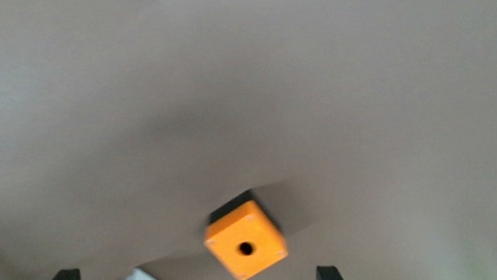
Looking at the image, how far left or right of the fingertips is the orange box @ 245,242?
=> Right 0.041 meters.
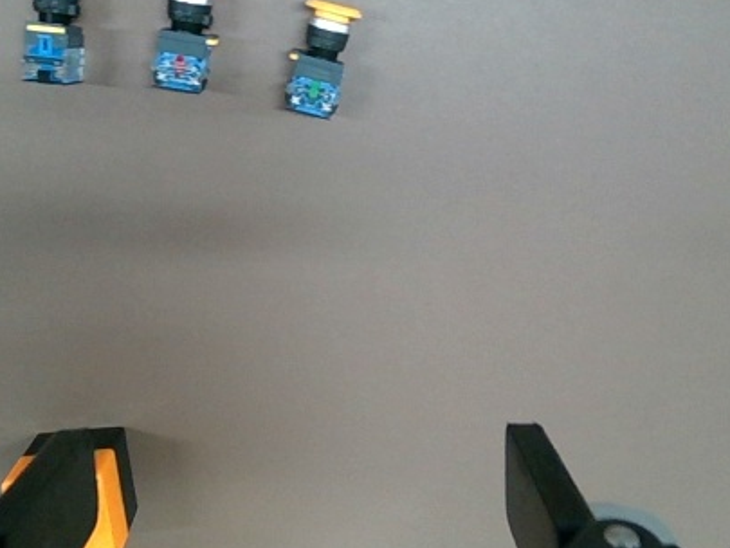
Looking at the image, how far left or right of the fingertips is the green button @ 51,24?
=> Left 0.181 meters.
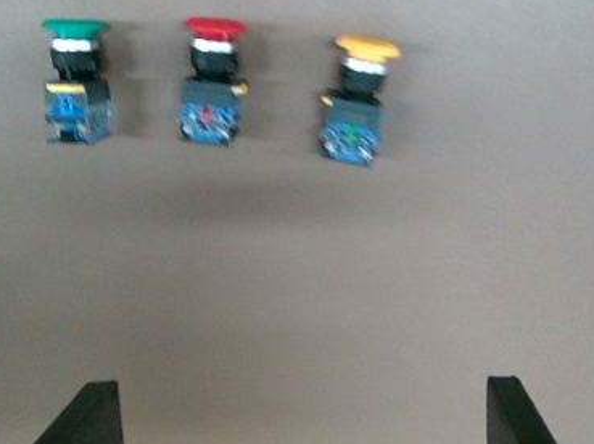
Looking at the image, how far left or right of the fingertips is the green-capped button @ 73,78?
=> Left 0.158 meters.
